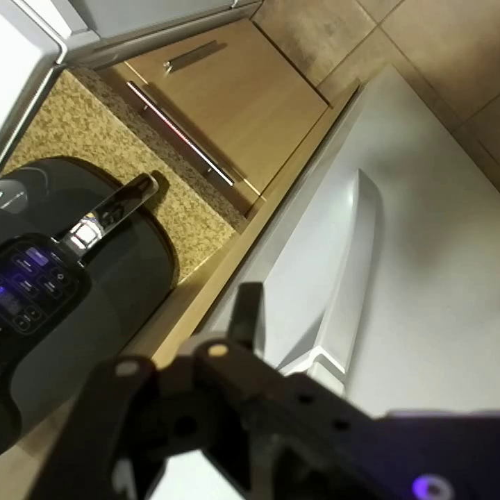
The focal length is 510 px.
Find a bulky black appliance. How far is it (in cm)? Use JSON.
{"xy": [12, 297], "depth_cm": 51.3}
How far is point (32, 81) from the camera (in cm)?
64.8
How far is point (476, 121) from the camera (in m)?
1.361
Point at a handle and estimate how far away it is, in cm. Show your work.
Pixel: (151, 105)
Edges: (127, 82), (233, 184)
Size in pixels = √((233 − 127)² + (184 − 82)²) = 147 px
Actual size ≈ 21.2 cm
Distance = focal length × actual size ÷ size in pixels = 510 × 21.2 ÷ 147 = 73.6 cm
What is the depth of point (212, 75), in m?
1.006
